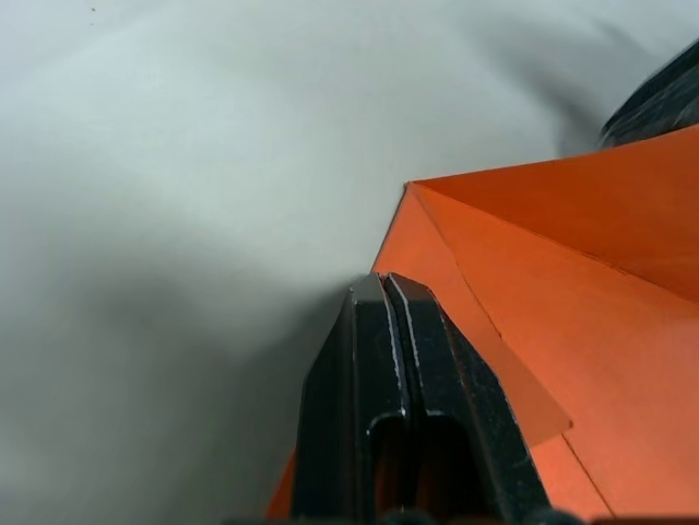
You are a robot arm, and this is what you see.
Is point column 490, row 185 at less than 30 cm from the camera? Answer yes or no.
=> Yes
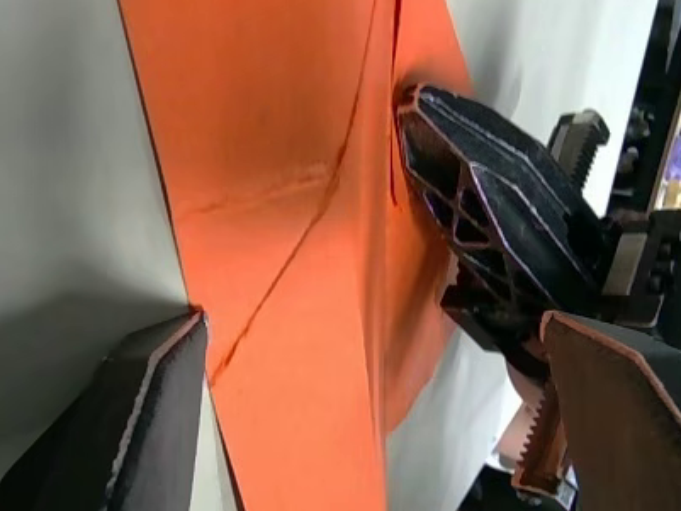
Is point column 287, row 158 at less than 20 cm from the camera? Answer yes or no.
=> Yes
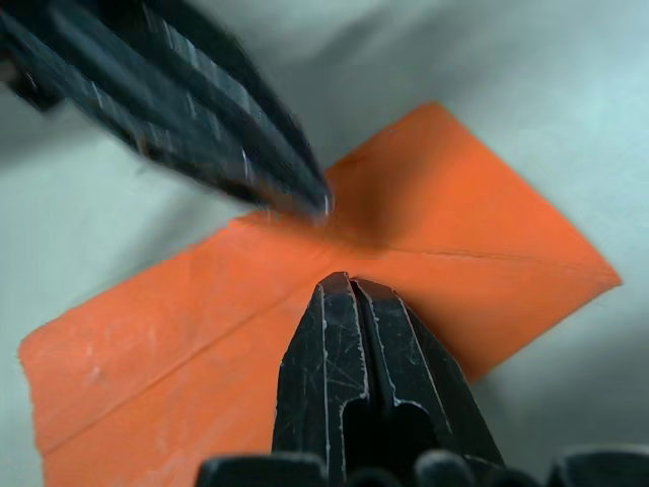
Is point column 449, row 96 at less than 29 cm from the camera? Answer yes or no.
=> Yes
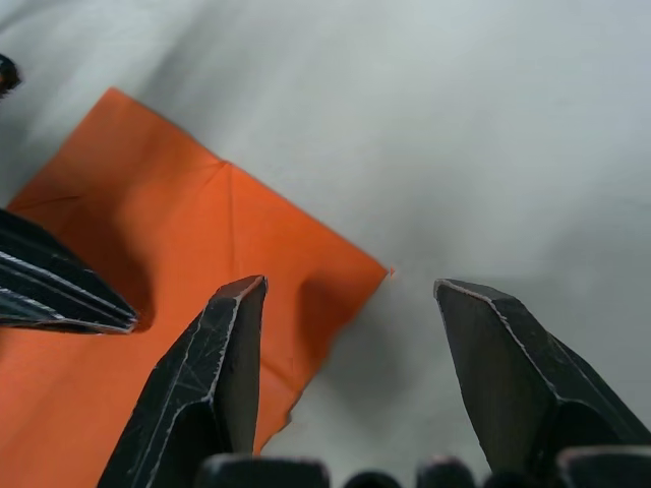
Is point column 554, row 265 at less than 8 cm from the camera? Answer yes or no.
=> No
